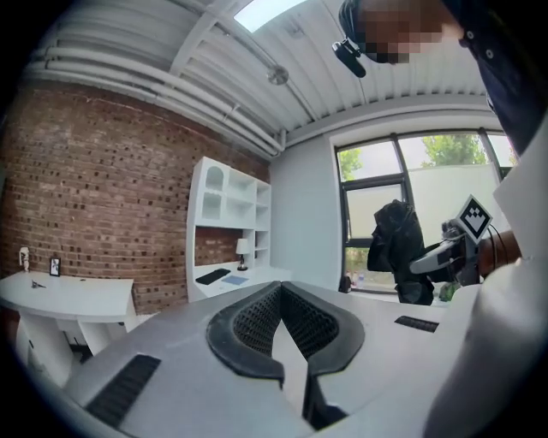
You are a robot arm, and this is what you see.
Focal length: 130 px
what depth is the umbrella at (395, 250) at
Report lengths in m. 0.20 metres
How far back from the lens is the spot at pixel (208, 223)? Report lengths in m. 1.11 metres
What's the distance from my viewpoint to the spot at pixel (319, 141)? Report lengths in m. 1.77 metres
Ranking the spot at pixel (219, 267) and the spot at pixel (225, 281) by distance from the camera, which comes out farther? the spot at pixel (219, 267)
